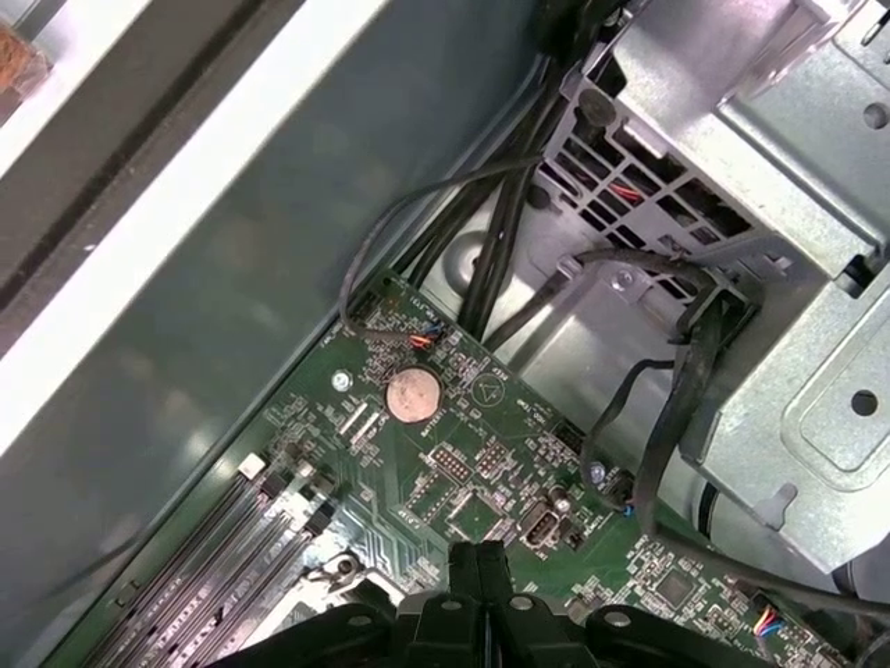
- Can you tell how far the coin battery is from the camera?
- 0.202 m
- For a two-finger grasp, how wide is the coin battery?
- 0.019 m
